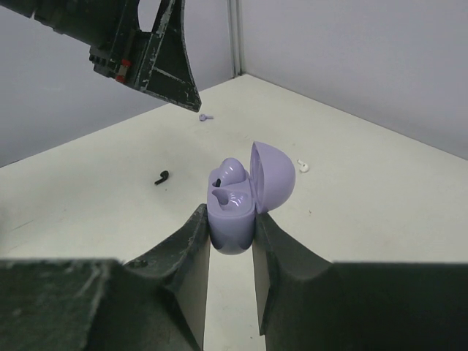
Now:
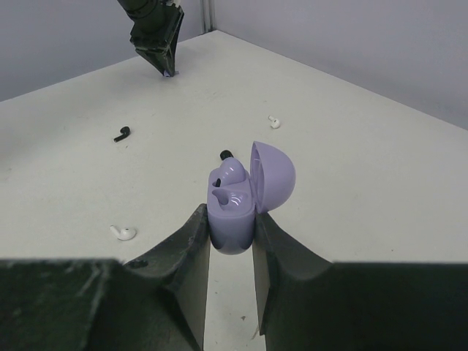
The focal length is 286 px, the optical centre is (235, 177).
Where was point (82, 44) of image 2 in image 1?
[126, 92]
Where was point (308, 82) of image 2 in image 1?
[334, 124]
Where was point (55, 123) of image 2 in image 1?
[102, 167]
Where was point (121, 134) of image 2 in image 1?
[160, 177]
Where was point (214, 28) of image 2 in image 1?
[244, 71]
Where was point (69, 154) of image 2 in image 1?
[115, 197]
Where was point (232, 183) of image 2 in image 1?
moved
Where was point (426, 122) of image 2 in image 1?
[456, 165]
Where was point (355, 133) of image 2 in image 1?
[383, 177]
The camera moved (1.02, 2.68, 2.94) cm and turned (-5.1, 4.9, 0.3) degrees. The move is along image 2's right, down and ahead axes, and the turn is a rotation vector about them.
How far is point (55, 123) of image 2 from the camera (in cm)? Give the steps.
Match in image 1: (102, 167)
Lens distortion: small
With the camera's turn undone = (102, 167) rotated by (5.1, -4.9, -0.3) degrees = (70, 141)
Shift in y = 141 - 123 = 18 px
Pixels from centre = 141 - 177 = -36 px
Depth = (focal length * move down - pixels from centre * move ahead) / shift = (286 * 2.68 - (-36) * 2.94) / 18 = (766.48 - (-105.84)) / 18 = 872.32 / 18 = 48.5 cm
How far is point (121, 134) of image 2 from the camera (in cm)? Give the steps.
Match in image 1: (160, 177)
Lens distortion: small
With the camera's turn undone = (160, 177) rotated by (5.1, -4.9, -0.3) degrees = (133, 152)
Shift in y = 152 - 134 = 18 px
Pixels from centre = 152 - 177 = -25 px
Depth = (focal length * move down - pixels from centre * move ahead) / shift = (286 * 2.68 - (-25) * 2.94) / 18 = (766.48 - (-73.5)) / 18 = 839.98 / 18 = 46.7 cm
